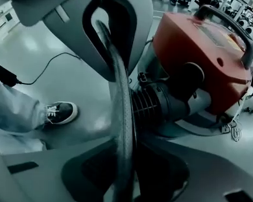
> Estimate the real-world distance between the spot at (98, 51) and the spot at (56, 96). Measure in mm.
555 millimetres
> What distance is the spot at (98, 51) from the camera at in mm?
71 millimetres
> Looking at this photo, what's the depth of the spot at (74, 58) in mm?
574 millimetres
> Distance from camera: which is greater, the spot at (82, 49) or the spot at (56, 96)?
the spot at (56, 96)
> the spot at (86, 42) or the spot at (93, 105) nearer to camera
the spot at (86, 42)
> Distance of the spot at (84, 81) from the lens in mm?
520 millimetres
